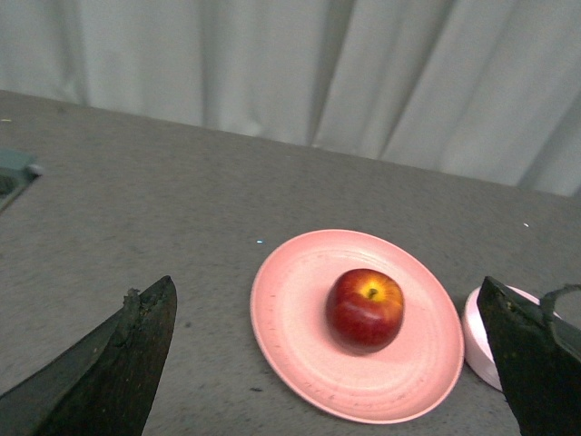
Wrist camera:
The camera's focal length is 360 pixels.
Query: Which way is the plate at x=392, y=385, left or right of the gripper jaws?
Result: right
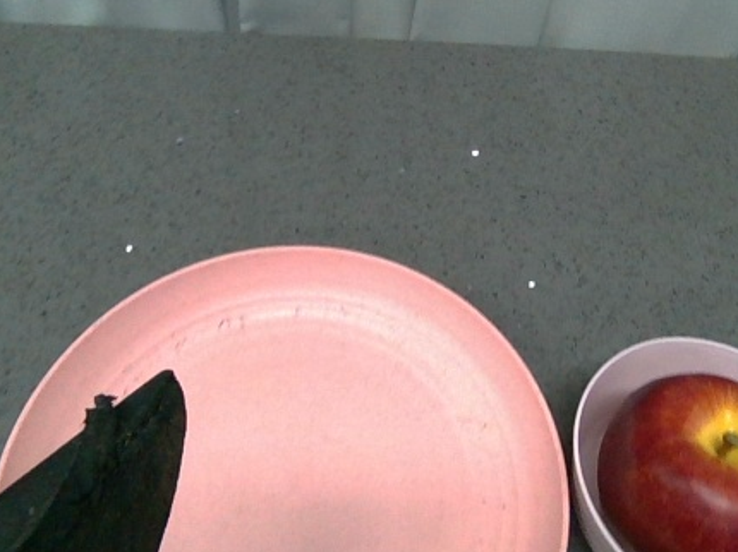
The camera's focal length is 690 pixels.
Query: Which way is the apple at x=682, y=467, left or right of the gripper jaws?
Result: right
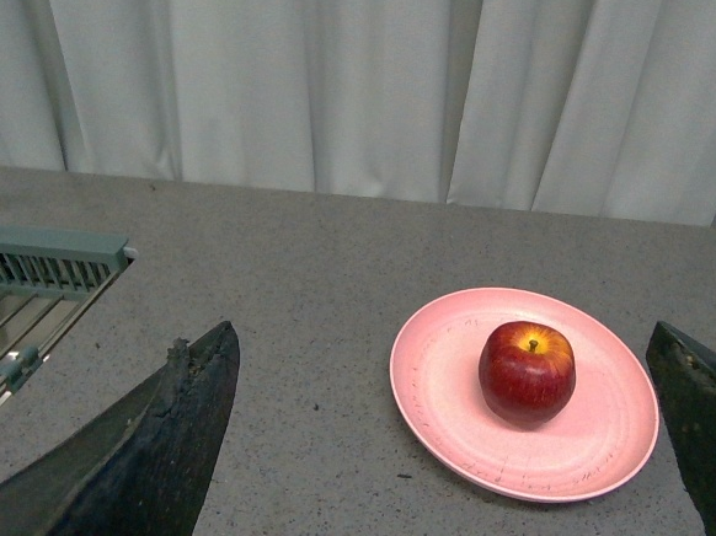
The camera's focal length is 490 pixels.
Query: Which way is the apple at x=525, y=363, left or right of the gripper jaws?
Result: right
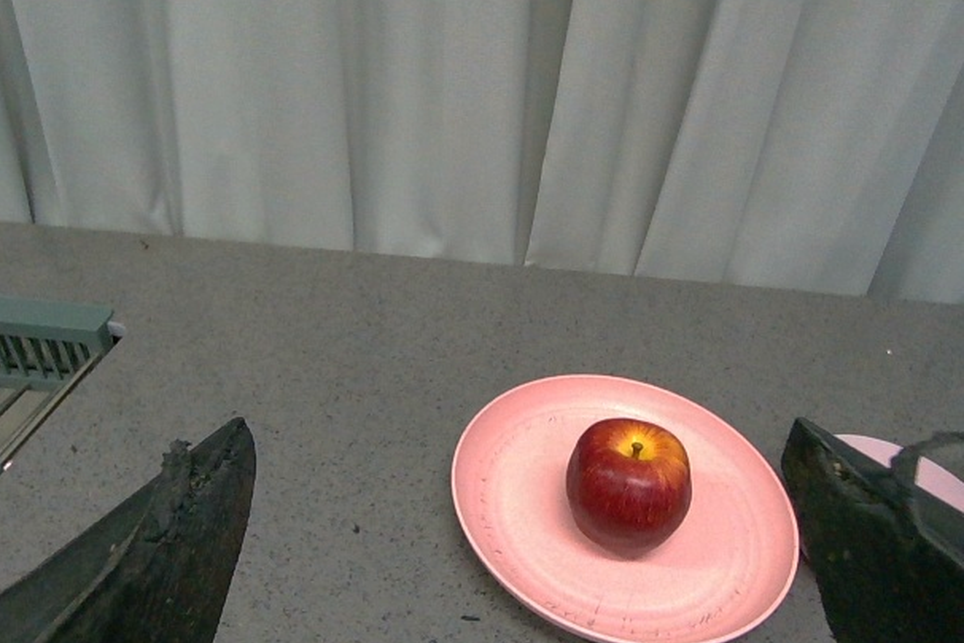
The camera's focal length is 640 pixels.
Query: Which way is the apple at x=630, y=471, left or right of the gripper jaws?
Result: right
